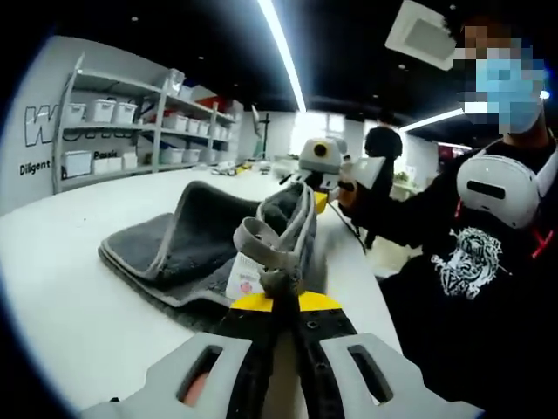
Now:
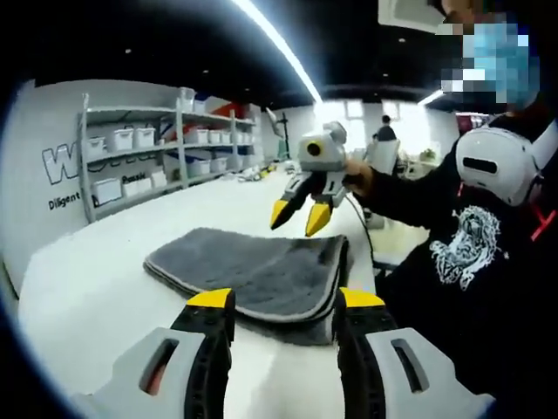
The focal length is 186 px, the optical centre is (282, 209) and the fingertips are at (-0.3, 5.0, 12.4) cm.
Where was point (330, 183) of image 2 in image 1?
[327, 182]
